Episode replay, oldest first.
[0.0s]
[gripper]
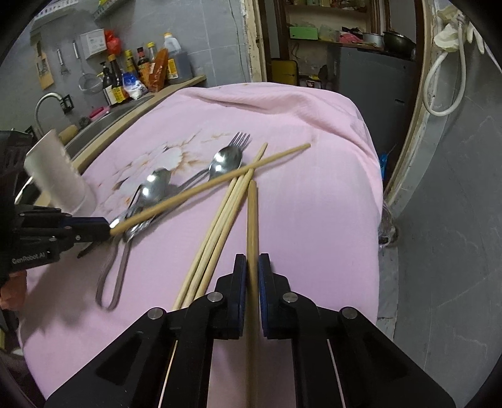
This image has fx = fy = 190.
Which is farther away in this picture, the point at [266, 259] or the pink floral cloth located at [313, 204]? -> the pink floral cloth located at [313, 204]
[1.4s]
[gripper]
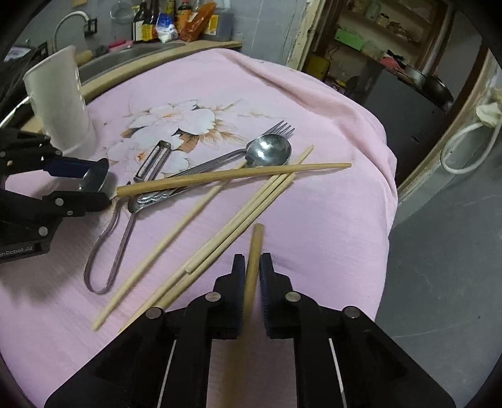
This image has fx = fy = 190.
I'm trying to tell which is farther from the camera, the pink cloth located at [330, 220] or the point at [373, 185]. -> the point at [373, 185]
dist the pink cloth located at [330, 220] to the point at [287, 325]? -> 12 cm
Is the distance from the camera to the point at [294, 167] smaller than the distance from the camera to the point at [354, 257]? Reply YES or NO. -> NO
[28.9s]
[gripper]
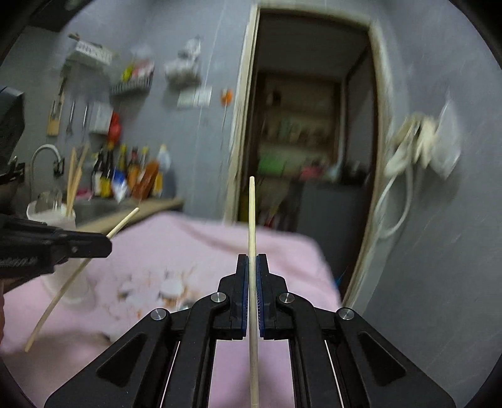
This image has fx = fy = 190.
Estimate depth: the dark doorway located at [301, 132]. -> 198 cm
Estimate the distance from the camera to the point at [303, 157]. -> 204 cm
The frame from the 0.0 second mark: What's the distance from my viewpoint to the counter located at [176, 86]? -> 61 cm
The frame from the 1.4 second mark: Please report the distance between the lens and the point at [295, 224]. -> 15 cm
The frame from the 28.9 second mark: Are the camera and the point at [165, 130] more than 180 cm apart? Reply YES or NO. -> NO
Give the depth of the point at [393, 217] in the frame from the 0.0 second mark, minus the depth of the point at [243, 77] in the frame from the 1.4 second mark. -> 60 cm
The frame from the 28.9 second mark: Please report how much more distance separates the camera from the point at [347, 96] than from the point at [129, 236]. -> 120 cm
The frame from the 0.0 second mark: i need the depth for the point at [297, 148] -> 21 cm
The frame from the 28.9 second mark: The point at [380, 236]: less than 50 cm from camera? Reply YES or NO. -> NO
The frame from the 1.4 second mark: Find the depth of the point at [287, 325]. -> 6 cm
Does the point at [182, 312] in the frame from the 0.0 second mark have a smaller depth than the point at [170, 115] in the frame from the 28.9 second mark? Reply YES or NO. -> YES
